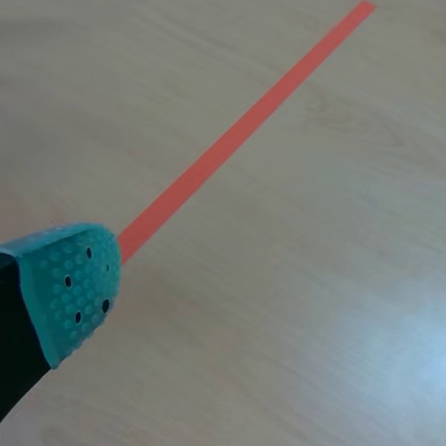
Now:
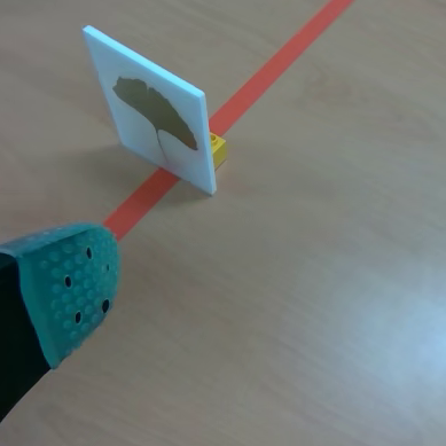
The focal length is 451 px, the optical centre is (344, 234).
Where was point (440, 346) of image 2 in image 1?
[440, 369]
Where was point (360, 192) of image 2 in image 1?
[360, 215]
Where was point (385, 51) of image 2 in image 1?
[385, 77]
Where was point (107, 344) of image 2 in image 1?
[109, 366]
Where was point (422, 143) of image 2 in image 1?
[421, 168]
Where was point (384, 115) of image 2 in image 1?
[384, 140]
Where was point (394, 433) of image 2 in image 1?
out of view
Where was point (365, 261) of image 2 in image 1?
[365, 284]
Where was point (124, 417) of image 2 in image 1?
[125, 440]
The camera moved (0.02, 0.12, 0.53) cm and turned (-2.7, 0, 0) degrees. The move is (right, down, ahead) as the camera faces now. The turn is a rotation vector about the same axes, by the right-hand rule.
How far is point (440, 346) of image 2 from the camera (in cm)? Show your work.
Match in image 1: (440, 369)
Lens distortion: small
Without the rotation = (440, 369) rotated by (2.7, 0, 0) degrees = (439, 346)
Parallax in x = 439 - 440 = -1 px, too small to triangulate
Estimated depth: about 30.7 cm
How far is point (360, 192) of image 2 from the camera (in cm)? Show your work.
Match in image 1: (360, 215)
Lens distortion: small
Without the rotation = (360, 215) rotated by (2.7, 0, 0) degrees = (360, 194)
Parallax in y = 194 - 192 = 2 px, too small to triangulate
Estimated depth: about 36.5 cm
